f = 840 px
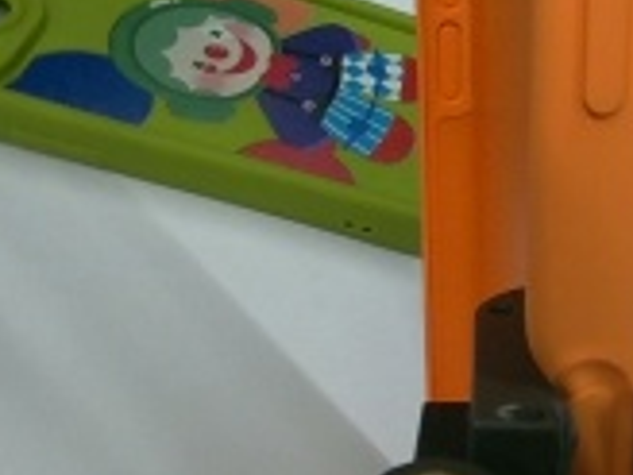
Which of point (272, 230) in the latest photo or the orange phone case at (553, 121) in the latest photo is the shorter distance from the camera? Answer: The orange phone case at (553, 121) in the latest photo
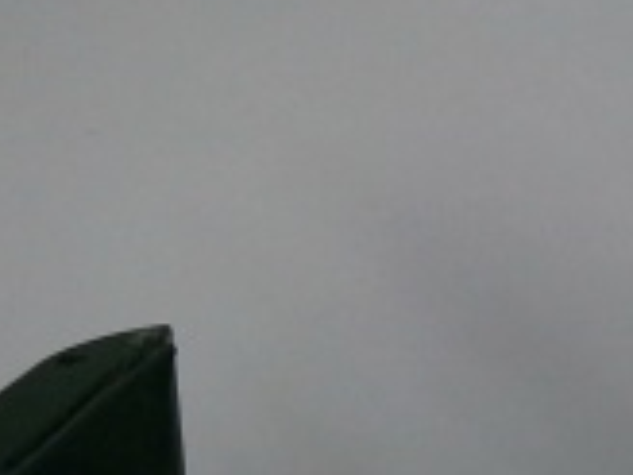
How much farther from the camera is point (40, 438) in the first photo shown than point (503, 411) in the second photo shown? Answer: 2.2 centimetres
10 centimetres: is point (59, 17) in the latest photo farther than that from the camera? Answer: Yes
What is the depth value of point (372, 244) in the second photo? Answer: Approximately 17.4 centimetres
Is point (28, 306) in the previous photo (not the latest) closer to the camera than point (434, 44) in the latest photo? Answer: Yes
